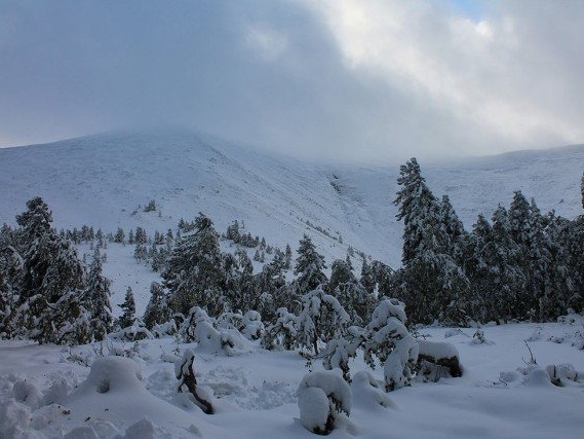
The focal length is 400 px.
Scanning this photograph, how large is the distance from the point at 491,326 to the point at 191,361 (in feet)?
65.2

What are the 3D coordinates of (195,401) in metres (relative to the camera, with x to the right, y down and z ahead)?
(-1.41, 2.67, 5.84)

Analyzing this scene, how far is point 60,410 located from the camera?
15.2 feet

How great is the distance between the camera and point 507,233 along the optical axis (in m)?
23.8

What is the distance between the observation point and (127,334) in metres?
12.7

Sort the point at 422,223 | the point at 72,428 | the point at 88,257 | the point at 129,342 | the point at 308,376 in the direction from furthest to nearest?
the point at 88,257 > the point at 422,223 > the point at 129,342 > the point at 308,376 > the point at 72,428

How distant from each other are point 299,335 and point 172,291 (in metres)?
18.3

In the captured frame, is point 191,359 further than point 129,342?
No

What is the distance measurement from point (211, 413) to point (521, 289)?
968 inches

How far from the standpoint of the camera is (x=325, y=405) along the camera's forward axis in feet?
16.3

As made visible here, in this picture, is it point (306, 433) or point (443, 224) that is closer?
point (306, 433)

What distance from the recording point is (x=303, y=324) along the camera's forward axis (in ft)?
34.5

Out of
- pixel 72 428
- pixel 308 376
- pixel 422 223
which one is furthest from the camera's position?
pixel 422 223

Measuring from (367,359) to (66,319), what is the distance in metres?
9.33

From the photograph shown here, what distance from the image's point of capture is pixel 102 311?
23.5 metres

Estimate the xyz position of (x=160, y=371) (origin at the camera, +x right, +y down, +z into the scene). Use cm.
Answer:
(-247, 286, 750)

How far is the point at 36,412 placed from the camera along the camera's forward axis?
14.7 feet

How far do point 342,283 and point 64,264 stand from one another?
15.2m

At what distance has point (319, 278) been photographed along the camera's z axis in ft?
71.5

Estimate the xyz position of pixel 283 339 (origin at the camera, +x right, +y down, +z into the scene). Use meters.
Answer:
(-0.23, 3.45, 11.39)

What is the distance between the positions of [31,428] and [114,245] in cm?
7186

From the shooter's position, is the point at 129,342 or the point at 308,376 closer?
the point at 308,376

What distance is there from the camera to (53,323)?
11.9m
